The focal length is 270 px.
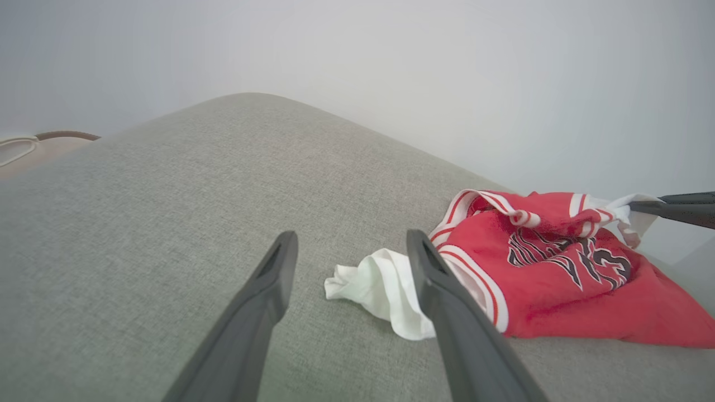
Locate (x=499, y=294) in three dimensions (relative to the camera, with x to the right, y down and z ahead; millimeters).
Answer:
(91, 63, 171)

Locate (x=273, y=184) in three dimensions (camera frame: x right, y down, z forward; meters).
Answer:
(-0.081, -0.009, 0.274)

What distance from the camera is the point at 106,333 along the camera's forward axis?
15.4 cm

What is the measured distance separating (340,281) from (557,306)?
0.168m

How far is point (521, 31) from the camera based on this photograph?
428mm

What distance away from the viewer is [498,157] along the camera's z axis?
1.778 ft

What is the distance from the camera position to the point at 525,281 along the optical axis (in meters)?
0.193

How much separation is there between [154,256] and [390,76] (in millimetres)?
469

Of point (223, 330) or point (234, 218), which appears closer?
point (223, 330)

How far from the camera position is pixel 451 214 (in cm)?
27.2

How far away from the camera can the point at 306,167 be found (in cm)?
30.9

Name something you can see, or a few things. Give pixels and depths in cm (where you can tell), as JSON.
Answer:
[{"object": "garment", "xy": [558, 291], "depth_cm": 20.0}, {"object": "loose white sleeve", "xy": [380, 285]}, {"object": "cushion", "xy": [168, 196], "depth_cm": 23.5}]

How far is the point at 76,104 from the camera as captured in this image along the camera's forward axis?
609 mm

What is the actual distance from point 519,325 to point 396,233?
0.117 metres

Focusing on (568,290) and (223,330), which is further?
(568,290)

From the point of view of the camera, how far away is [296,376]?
0.532 feet

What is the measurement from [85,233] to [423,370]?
0.843 ft

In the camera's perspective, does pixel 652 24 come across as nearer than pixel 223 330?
No
